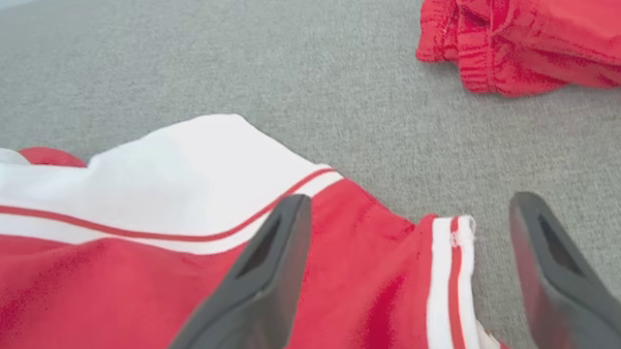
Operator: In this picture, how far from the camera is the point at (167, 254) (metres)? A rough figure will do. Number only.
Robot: 0.21
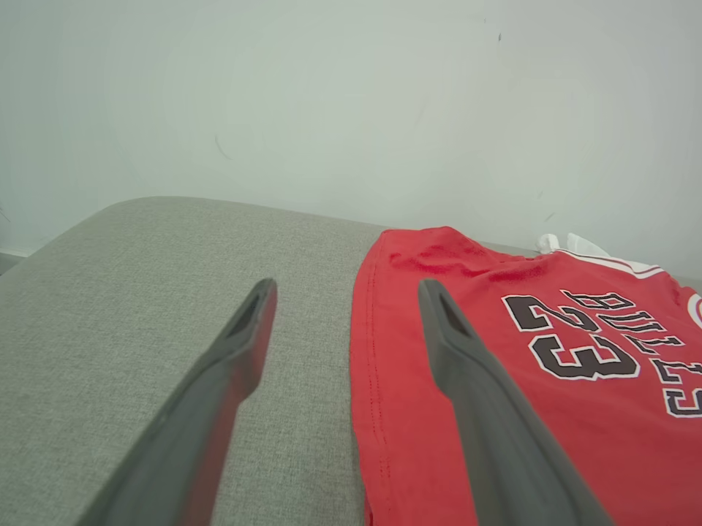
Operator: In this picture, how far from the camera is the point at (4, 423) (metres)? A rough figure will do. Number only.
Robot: 0.18
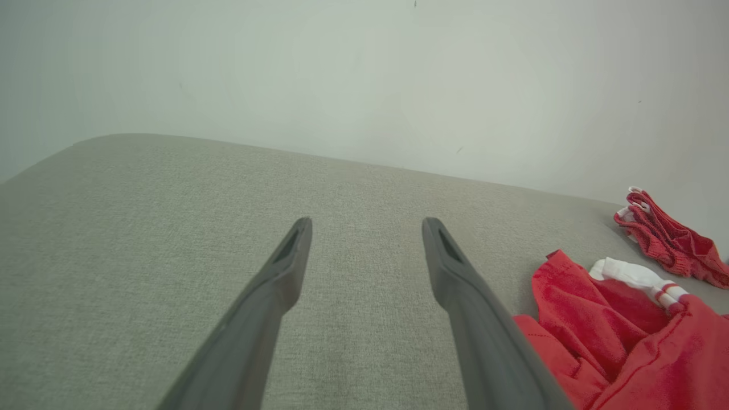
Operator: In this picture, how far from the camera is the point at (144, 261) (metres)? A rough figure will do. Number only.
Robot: 0.21
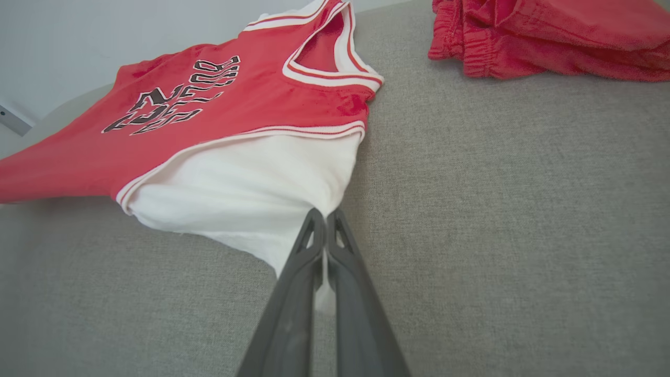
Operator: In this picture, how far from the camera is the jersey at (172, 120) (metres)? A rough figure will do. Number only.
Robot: 0.23
